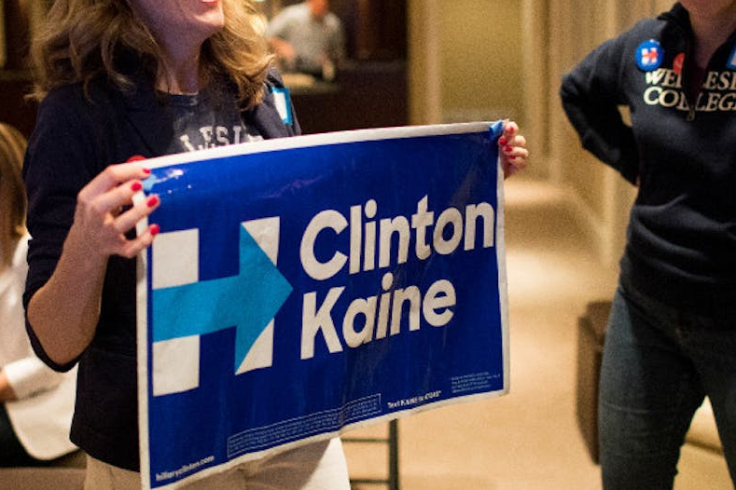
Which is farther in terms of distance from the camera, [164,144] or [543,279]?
[543,279]

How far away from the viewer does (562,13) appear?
942 centimetres

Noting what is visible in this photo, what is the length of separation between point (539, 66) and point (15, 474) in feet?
28.7

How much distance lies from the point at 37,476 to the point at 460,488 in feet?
4.82

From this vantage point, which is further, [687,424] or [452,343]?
[687,424]

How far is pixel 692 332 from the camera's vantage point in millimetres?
1813

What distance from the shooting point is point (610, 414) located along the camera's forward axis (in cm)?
194

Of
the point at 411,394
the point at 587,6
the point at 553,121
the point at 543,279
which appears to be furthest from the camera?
the point at 553,121

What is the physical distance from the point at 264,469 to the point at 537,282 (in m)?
4.96

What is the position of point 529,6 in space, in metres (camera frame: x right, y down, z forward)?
(1.57, -2.33, 11.03)

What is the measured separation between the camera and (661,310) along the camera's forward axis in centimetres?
185

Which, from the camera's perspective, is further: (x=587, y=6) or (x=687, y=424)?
(x=587, y=6)

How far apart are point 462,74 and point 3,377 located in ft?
37.0

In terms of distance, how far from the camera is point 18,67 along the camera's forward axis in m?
8.66

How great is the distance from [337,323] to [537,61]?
9407mm

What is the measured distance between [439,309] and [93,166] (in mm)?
527

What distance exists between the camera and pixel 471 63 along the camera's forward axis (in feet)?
44.2

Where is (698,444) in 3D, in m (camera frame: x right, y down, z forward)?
(0.83, 0.51, 2.90)

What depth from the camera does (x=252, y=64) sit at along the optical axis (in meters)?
1.45

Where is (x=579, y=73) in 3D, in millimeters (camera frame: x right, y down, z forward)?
(399, -325, 2135)

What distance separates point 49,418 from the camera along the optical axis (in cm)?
266

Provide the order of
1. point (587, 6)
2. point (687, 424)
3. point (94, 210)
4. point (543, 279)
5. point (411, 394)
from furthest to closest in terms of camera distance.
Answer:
point (587, 6) → point (543, 279) → point (687, 424) → point (411, 394) → point (94, 210)

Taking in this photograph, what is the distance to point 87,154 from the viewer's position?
1.30 m
